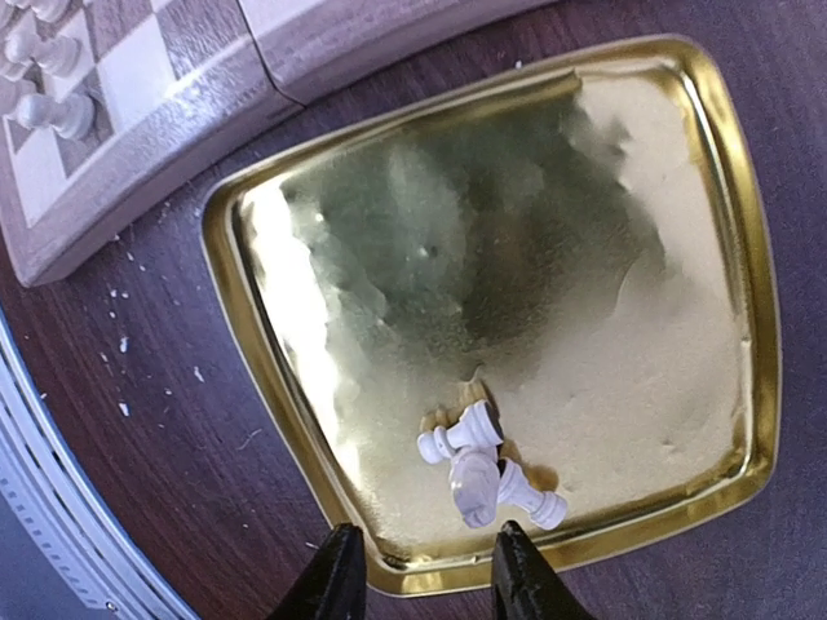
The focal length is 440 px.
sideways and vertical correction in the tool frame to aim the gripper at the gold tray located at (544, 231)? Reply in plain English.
Move the gripper 1.4 inches to the right and 2.2 inches up.
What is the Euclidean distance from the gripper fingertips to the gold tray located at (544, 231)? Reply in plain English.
Around 3.7 inches to the gold tray.
